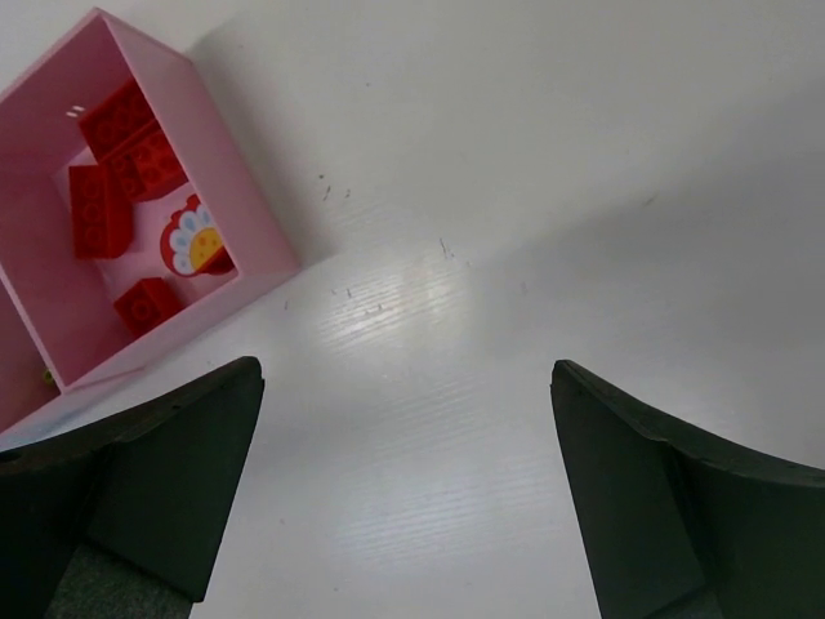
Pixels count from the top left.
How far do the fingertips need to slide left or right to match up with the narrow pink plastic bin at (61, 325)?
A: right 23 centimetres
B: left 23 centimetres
B: left 23 centimetres
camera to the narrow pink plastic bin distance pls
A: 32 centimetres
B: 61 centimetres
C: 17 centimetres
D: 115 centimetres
A: 32 centimetres
